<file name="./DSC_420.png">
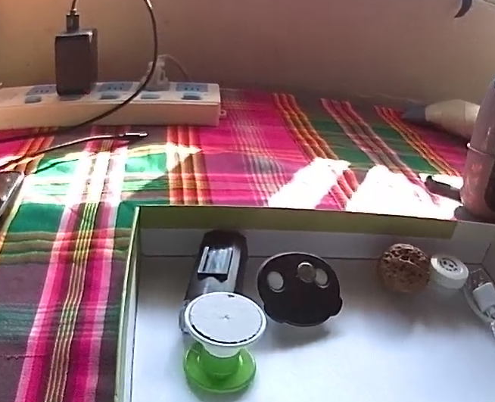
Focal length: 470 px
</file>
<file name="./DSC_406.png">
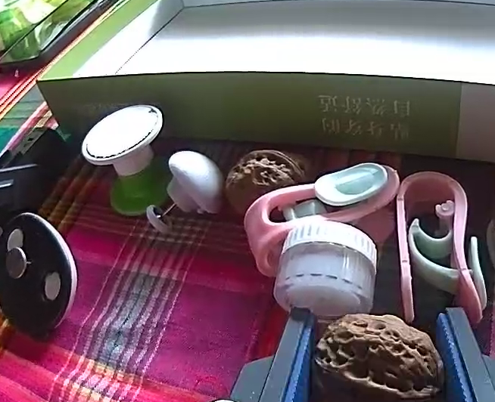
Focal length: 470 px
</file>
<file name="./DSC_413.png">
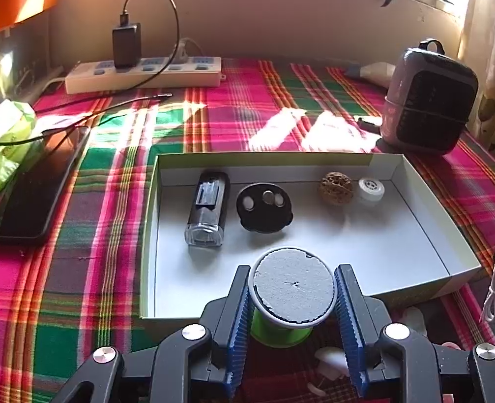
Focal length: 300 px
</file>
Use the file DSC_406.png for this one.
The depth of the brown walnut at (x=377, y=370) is 9.4 centimeters.
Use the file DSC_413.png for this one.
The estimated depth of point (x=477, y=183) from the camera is 32.4 centimeters.
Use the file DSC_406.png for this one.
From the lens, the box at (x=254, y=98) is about 17.6 centimeters away.
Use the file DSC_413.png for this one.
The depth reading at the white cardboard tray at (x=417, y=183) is 25.9 centimeters.
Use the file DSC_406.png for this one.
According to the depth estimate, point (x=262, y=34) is 26.4 centimeters from the camera.
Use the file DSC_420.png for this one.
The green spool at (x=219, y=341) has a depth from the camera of 17.7 centimeters.
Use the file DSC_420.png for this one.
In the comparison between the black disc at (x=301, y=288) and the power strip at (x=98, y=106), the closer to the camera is the black disc.
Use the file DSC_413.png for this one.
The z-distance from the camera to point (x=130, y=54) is 40.1 centimeters.
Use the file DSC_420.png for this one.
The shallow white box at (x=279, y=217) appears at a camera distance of 27.1 centimeters.
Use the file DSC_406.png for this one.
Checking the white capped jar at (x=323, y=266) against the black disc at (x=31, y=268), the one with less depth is the white capped jar.
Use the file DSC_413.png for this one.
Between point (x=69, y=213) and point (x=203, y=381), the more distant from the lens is point (x=69, y=213).
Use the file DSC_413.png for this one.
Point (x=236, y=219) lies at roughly 24.6 centimeters from the camera.
